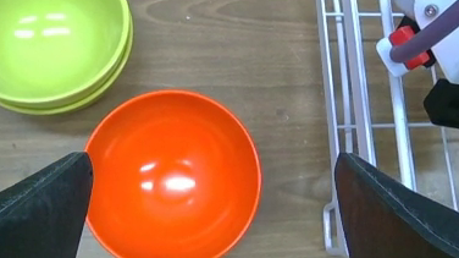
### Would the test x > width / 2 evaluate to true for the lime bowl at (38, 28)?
No.

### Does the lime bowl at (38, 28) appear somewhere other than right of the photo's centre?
Yes.

